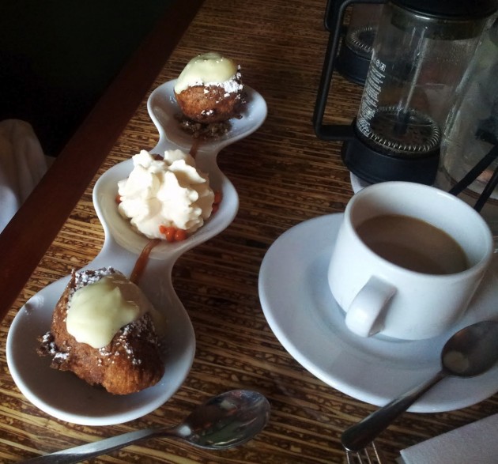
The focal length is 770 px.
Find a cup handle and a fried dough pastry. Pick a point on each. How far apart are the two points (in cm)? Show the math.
Cup handle: pixel (369, 307), depth ≈ 41.5 cm
Fried dough pastry: pixel (107, 360), depth ≈ 41.6 cm
Gap across the image ≈ 14.4 cm
Depth gap = 41.6 - 41.5 = 0.1 cm
Straight-line distance = sqrt(gap across the image^2 + depth gap^2) = sqrt(14.4^2 + 0.1^2) = 14.4 cm
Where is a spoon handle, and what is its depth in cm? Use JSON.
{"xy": [384, 416], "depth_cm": 41.3}
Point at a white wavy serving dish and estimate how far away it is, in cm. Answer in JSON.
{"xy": [152, 282], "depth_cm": 48.3}
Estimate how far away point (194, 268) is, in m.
0.521
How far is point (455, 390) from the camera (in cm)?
42.5
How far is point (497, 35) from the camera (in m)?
0.524
